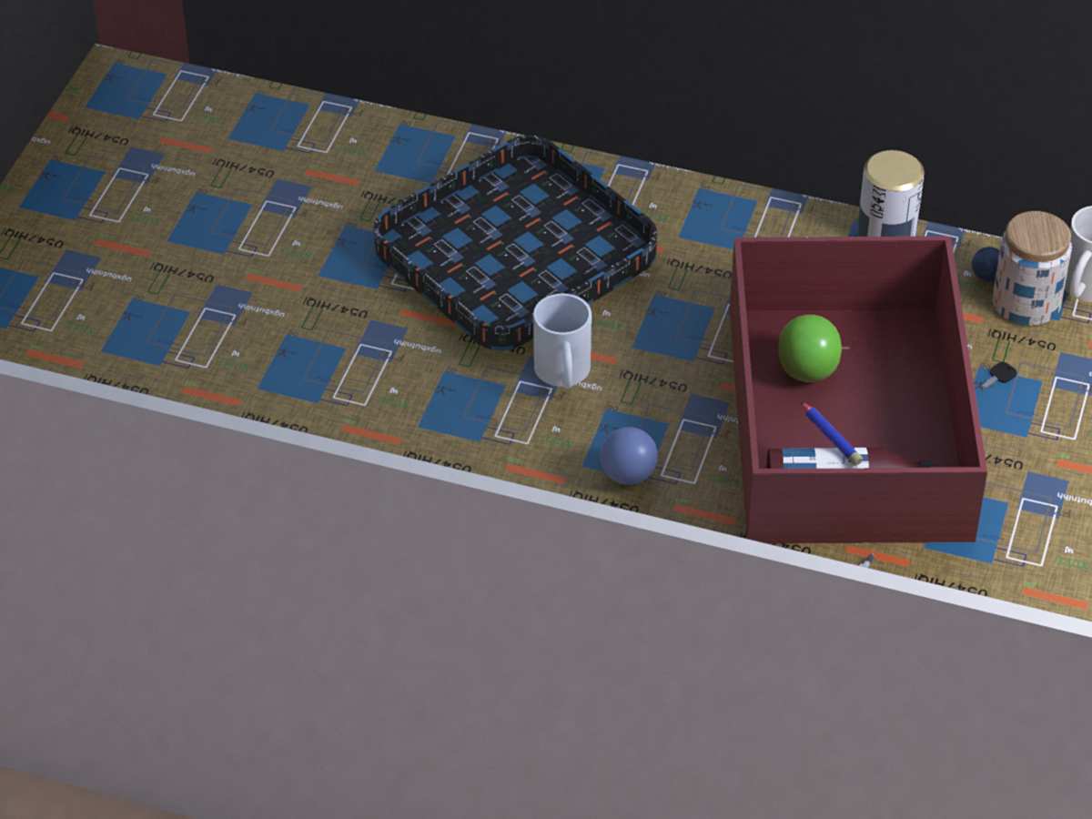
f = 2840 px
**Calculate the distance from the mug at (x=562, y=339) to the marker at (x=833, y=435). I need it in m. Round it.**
0.3 meters

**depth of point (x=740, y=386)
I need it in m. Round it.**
3.3 meters

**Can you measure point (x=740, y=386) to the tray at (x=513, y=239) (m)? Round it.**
0.4 meters

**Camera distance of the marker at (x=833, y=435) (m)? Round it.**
3.2 meters

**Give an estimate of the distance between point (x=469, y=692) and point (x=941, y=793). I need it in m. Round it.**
0.6 meters

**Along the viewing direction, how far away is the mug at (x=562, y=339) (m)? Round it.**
3.3 meters

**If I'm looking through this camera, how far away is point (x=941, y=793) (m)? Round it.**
3.2 meters

